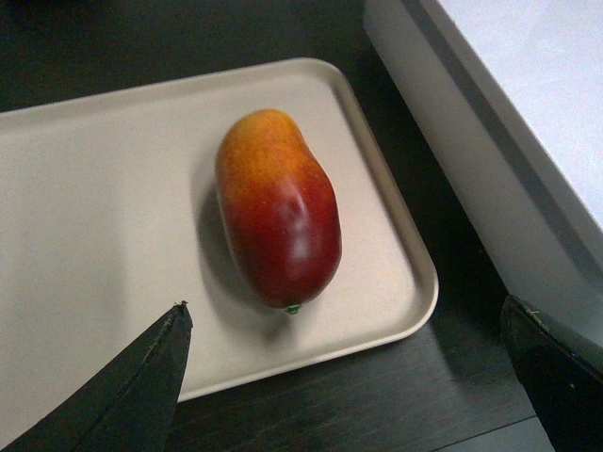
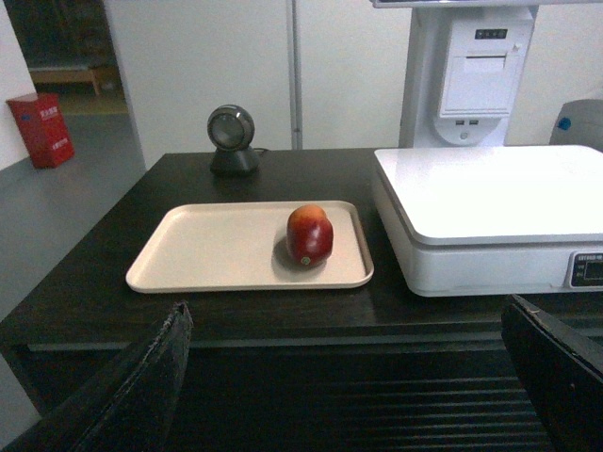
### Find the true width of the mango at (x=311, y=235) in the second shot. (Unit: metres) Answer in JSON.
{"result_m": 0.057}

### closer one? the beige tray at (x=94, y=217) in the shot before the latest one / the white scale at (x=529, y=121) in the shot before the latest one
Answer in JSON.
{"result": "white scale"}

